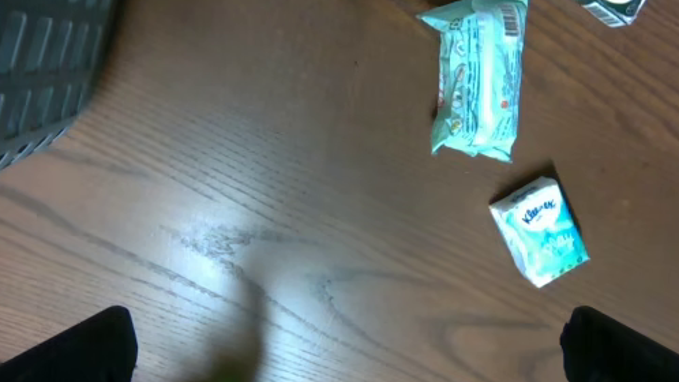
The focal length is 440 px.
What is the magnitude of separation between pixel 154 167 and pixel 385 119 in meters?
0.181

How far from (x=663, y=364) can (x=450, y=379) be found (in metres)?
0.370

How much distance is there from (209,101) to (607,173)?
0.328 meters

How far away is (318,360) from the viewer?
39.2 centimetres

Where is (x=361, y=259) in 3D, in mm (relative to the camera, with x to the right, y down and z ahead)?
(19, 57, 371)

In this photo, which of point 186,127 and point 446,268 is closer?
point 186,127

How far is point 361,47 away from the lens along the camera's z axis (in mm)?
327

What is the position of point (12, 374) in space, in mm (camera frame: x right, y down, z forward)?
(-50, 28, 69)

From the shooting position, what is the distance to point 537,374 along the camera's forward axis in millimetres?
411

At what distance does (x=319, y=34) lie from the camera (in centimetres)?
32.3

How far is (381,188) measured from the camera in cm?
35.6

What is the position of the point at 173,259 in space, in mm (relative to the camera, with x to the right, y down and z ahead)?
(-134, 55, 361)

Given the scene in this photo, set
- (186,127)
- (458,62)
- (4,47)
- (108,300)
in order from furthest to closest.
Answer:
(108,300)
(186,127)
(458,62)
(4,47)

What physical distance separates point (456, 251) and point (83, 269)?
0.998 ft

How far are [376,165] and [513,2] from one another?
154 millimetres

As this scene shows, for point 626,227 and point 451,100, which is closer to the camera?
point 451,100

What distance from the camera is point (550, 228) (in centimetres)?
33.9

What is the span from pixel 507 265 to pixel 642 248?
0.123 metres

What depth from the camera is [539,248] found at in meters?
0.342

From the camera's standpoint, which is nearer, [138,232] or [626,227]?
[138,232]

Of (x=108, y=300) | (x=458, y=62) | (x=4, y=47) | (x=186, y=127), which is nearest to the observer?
(x=4, y=47)

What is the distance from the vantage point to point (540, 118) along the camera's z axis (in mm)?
350

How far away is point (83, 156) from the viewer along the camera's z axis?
13.20 inches
